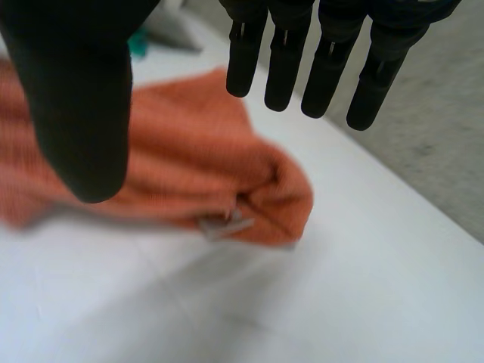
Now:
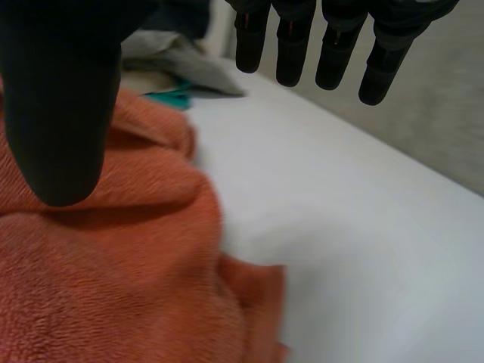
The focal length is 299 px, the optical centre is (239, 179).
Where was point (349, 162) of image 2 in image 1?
[287, 126]
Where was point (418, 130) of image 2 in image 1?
[349, 105]
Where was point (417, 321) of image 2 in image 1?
[318, 247]
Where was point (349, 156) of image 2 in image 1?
[289, 121]
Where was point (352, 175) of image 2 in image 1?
[289, 137]
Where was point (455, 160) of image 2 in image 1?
[373, 135]
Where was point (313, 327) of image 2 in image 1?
[240, 246]
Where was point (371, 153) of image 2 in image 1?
[308, 120]
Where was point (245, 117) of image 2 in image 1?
[199, 73]
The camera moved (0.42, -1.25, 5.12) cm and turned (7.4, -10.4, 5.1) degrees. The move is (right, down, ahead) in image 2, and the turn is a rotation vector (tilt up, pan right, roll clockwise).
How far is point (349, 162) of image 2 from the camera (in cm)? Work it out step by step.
In image 1: (287, 126)
Lens distortion: small
With the camera's turn undone = (287, 126) rotated by (-7.4, 10.4, -5.1) degrees = (340, 157)
Disparity in x = 340 - 349 = -9 px, too small to triangulate
Depth by eye ≈ 48.4 cm
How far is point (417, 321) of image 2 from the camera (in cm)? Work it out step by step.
In image 1: (318, 247)
Lens distortion: small
With the camera's turn undone = (318, 247) rotated by (-7.4, 10.4, -5.1) degrees = (393, 285)
Disparity in y = 285 - 321 = -36 px
Pixels from centre = 285 - 179 = 106 px
Depth = (focal length · move down - pixels from centre · move ahead) / disparity = (299 · (-1.25) - 106 · 5.12) / (-36) = (-373.75 - 542.72) / (-36) = -916.47 / (-36) = 25.5 cm
